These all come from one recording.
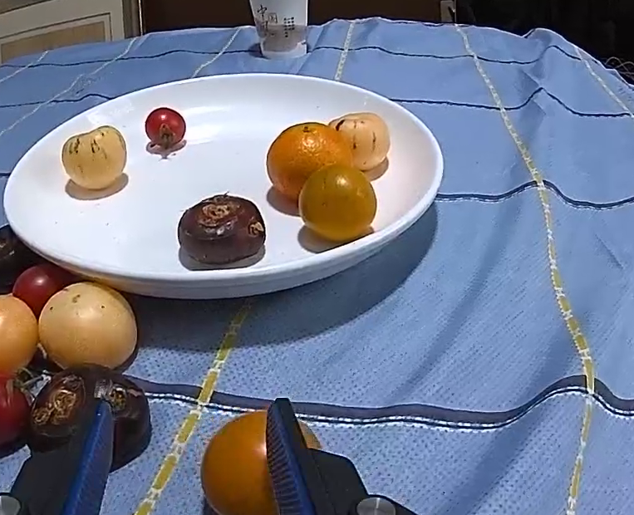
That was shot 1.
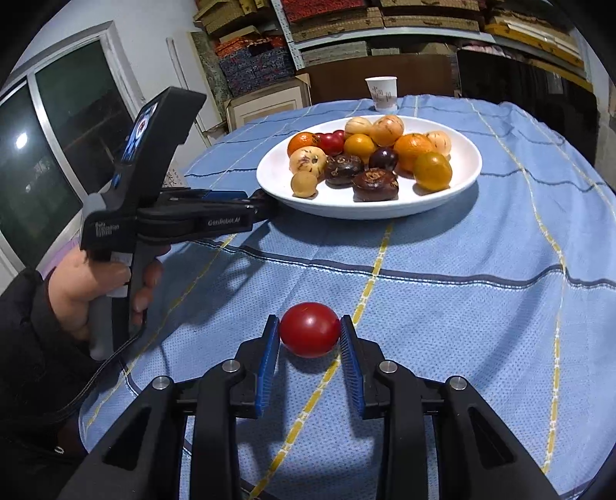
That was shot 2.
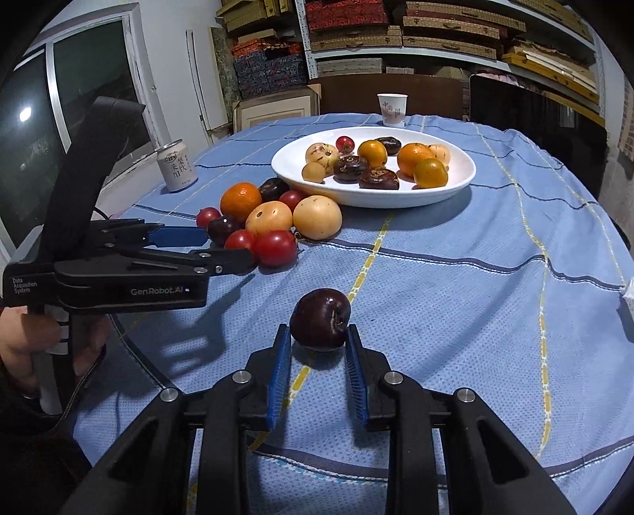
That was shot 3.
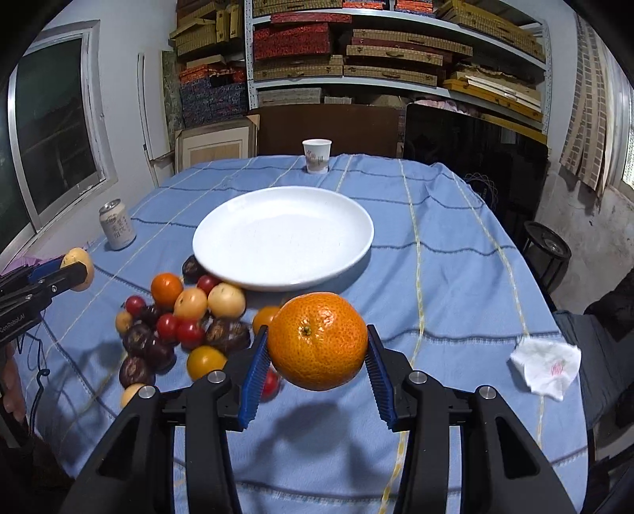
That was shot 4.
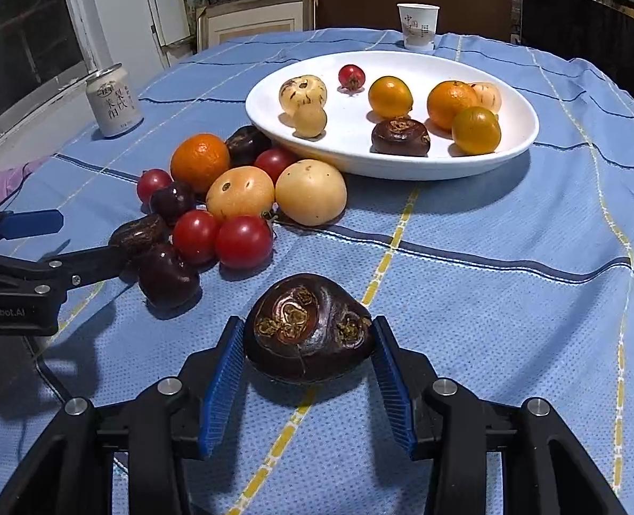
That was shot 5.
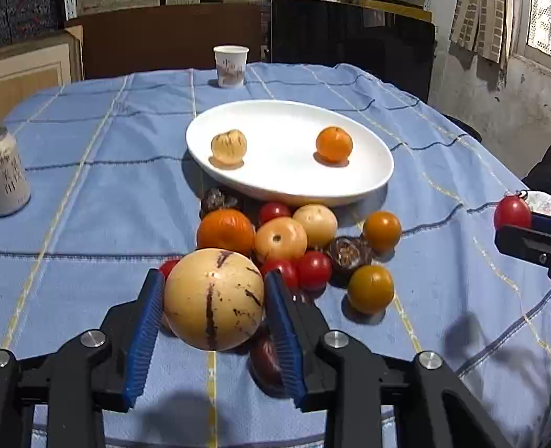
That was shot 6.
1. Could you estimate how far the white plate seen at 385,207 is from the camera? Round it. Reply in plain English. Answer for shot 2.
Its depth is about 0.16 m.
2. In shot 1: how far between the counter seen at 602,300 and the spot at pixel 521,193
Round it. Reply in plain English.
That's roughly 0.10 m.
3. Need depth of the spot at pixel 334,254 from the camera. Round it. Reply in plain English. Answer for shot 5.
It's roughly 0.18 m from the lens.
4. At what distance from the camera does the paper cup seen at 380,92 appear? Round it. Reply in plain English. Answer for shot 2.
0.41 m, roughly.
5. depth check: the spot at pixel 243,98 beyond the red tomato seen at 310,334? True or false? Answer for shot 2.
true
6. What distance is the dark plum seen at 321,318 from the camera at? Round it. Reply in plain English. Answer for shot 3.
Depth: 0.11 m.
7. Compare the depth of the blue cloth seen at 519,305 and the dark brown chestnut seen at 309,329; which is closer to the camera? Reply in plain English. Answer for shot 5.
The dark brown chestnut, by the look of it.
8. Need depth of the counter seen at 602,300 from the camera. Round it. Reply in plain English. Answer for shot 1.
Roughly 0.23 m from the viewpoint.
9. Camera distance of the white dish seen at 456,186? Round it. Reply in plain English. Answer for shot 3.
The camera is 0.19 m from the white dish seen at 456,186.
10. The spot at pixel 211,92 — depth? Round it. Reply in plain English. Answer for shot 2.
1.25 m.
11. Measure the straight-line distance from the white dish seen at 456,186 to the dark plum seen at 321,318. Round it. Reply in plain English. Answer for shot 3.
I'd say 0.18 m.
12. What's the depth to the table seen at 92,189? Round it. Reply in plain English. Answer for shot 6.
Close to 0.32 m.
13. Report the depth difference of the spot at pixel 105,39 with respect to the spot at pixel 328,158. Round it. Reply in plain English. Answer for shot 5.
The gap is 0.76 m.
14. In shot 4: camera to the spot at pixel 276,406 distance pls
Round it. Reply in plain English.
The depth is 0.18 m.
